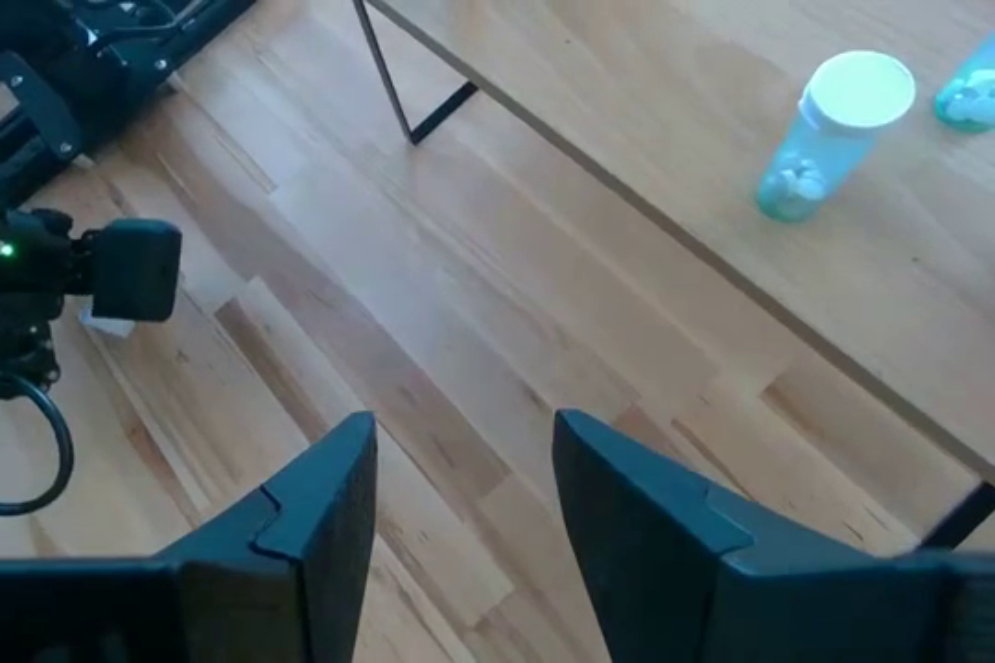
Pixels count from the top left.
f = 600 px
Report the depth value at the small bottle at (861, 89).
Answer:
17.0 cm
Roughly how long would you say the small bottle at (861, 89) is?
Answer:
6.2 cm
